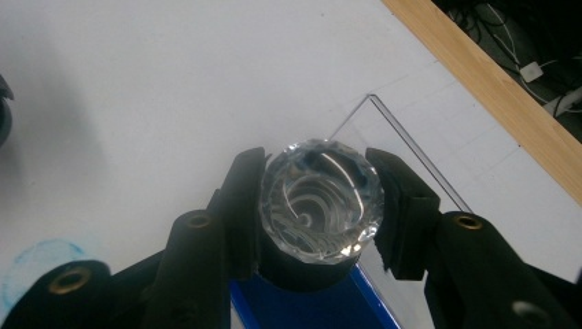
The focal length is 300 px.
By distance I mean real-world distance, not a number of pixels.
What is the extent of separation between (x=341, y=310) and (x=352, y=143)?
5.32 inches

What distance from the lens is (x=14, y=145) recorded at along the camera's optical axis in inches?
8.50

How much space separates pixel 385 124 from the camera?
0.911 feet

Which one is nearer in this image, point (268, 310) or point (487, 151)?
point (268, 310)

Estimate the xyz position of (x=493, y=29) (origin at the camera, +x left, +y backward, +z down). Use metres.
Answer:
(-1.037, -1.512, -0.690)

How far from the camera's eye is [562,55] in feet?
4.348

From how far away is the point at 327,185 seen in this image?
0.091 m

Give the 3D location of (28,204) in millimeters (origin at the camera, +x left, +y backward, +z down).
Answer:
(178, -201, 28)

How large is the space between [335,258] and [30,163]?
0.240m

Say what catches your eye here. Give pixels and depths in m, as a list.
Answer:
- stamp (320, 209): 0.089 m

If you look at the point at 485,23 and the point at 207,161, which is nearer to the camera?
the point at 207,161

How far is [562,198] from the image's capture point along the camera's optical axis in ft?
0.895

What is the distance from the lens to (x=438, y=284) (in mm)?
69

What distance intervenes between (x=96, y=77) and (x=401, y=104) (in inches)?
10.85

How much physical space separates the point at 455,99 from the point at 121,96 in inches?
12.42

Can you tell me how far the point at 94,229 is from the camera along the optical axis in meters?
0.200

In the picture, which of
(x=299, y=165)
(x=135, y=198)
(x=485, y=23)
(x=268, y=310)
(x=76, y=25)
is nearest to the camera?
(x=299, y=165)

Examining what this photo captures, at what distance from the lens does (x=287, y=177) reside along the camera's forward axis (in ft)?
0.300
